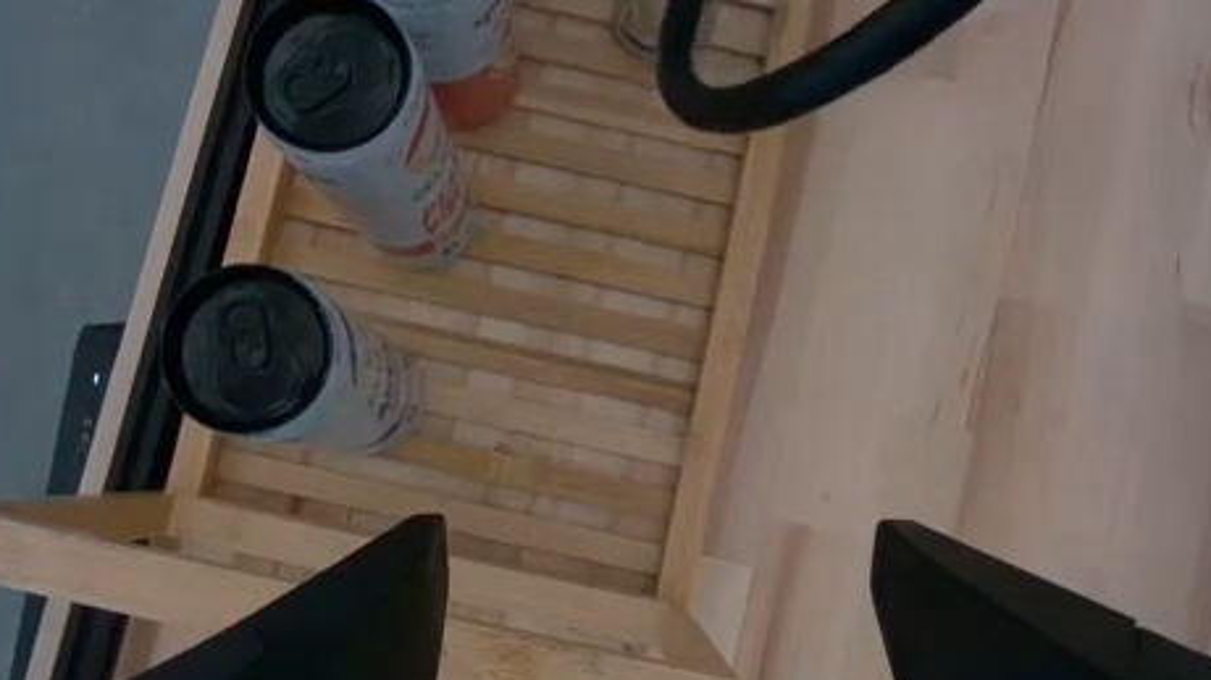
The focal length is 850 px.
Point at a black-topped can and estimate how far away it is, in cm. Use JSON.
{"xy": [332, 72], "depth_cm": 27.4}
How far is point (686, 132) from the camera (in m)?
0.430
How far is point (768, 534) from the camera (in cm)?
42.1
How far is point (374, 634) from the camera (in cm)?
7.6
